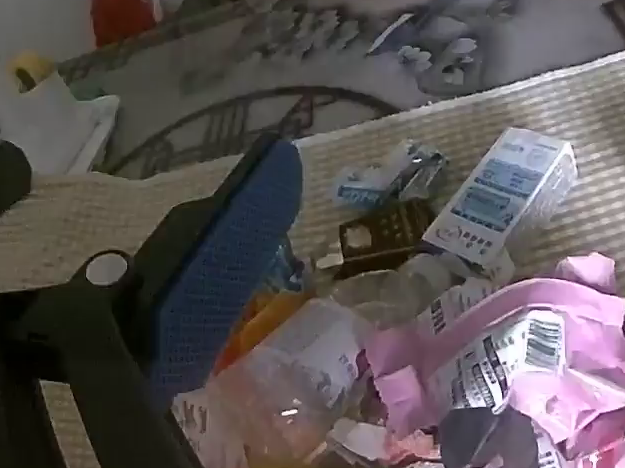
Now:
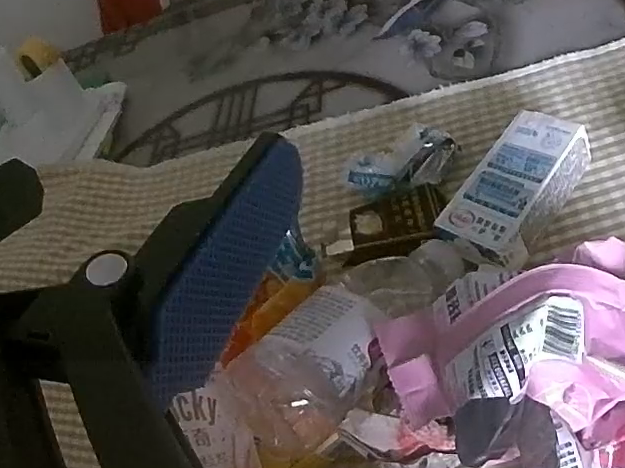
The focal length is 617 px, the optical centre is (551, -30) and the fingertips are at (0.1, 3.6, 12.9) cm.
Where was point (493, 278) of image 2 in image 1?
[477, 292]
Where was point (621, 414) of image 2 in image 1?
[603, 425]
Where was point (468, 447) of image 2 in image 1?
[453, 456]
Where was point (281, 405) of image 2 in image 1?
[271, 414]
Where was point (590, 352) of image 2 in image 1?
[571, 364]
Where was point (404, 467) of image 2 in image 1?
out of view
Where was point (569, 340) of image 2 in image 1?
[550, 353]
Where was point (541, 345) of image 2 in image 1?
[523, 357]
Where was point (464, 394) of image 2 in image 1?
[448, 404]
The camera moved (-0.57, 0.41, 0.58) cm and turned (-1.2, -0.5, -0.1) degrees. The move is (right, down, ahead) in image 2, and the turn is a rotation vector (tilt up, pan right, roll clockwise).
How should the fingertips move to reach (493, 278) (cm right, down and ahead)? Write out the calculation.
Same point in image 1: (477, 292)
Lens distortion: too large to triangulate
Estimated depth: about 23.7 cm
Right of the camera: about -2.4 cm
Down from the camera: about 13.0 cm
From the fingertips = (right, down, depth) - fingertips = (-2.4, 13.0, 23.7) - (0.1, 3.6, 12.9) = (-2.5, 9.4, 10.8) cm
Would the fingertips close on that exact spot? no
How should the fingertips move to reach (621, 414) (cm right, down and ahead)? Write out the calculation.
Same point in image 1: (603, 425)
Lens distortion: too large to triangulate
Estimated depth: about 21.6 cm
Right of the camera: about 3.1 cm
Down from the camera: about 19.4 cm
From the fingertips = (right, down, depth) - fingertips = (3.1, 19.4, 21.6) - (0.1, 3.6, 12.9) = (3.0, 15.8, 8.7) cm
Would the fingertips close on that exact spot? no
